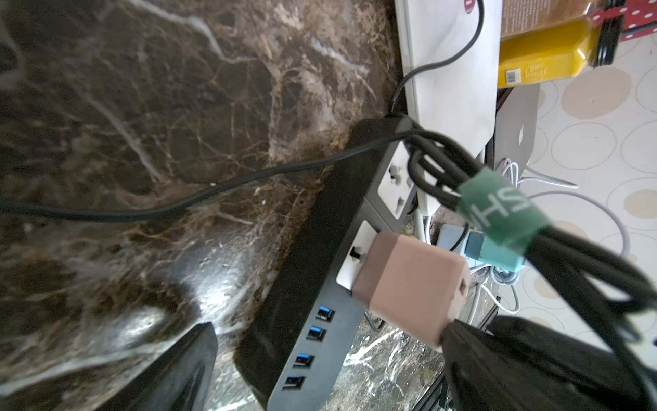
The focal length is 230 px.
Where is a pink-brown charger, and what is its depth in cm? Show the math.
Position in the image: (409, 295)
Edge pixels: (390, 324), (434, 246)
Size in the image = sqrt((434 - 390)^2 + (324 - 246)^2) = 90 px
True size: about 4.1 cm
Depth = focal length * true size / size in the image = 230 * 4.1 / 90 = 10.5 cm
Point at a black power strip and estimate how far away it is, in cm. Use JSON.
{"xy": [320, 231], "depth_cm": 12.6}
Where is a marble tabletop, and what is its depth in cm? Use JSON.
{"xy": [142, 106], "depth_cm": 7.9}
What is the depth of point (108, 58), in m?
0.072
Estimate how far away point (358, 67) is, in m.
0.143
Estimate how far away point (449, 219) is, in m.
0.287
